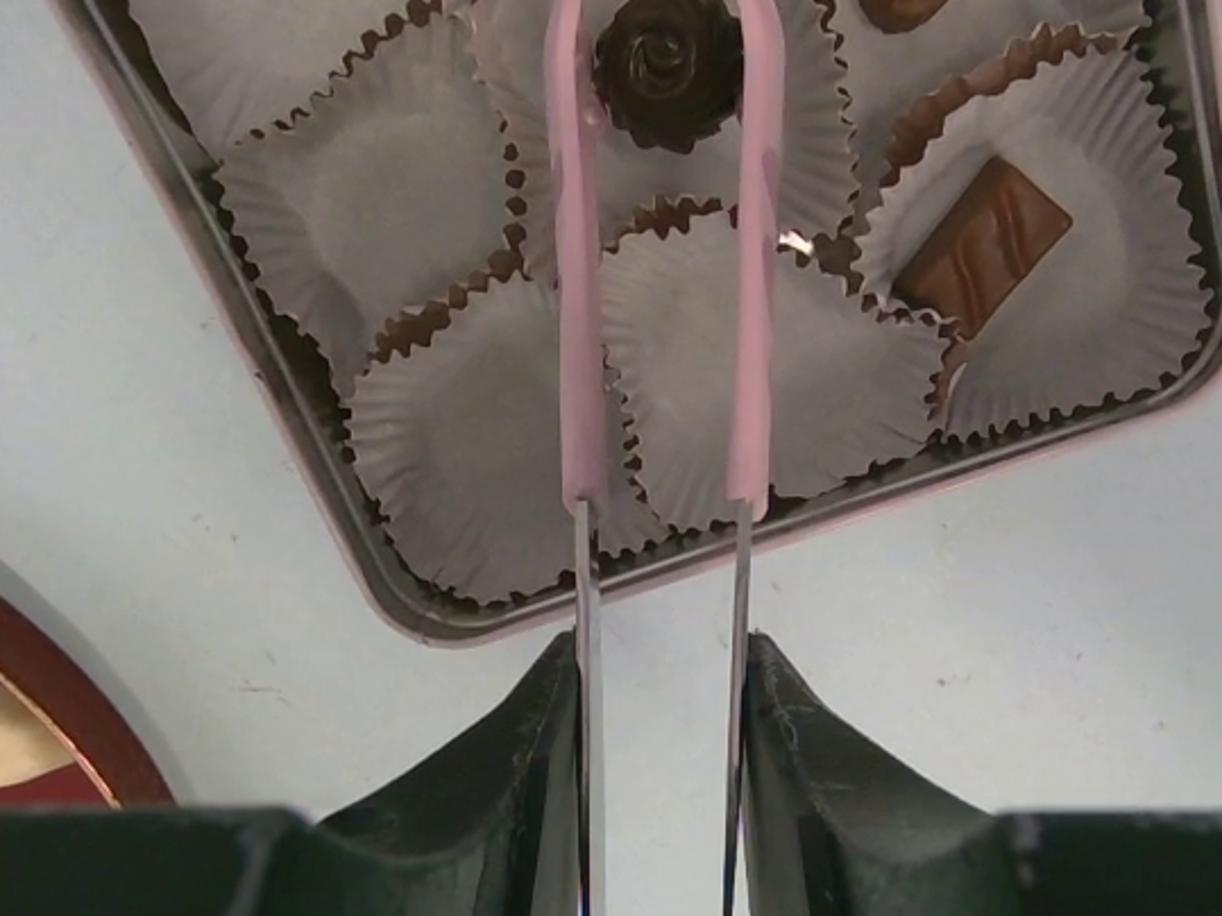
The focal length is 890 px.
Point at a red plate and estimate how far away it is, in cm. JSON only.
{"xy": [30, 731], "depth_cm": 25.1}
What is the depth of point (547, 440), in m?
0.219
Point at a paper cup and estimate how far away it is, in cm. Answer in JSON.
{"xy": [368, 205], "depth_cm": 20.0}
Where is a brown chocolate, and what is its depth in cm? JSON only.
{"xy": [1003, 225], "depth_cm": 18.6}
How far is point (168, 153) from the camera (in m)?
0.166
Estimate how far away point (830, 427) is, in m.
0.203
